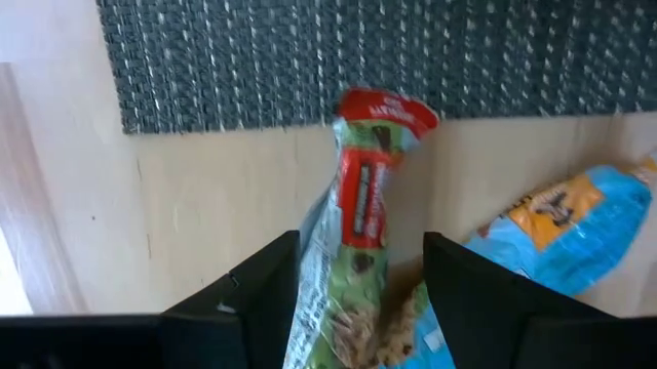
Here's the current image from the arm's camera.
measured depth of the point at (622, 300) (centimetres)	14.7
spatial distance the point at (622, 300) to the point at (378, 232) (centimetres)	13.0
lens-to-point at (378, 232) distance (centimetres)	10.0
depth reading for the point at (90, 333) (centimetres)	3.5
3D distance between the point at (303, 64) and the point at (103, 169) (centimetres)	8.3
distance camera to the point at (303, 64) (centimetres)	11.2
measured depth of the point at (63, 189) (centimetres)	12.2
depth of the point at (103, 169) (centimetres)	12.1
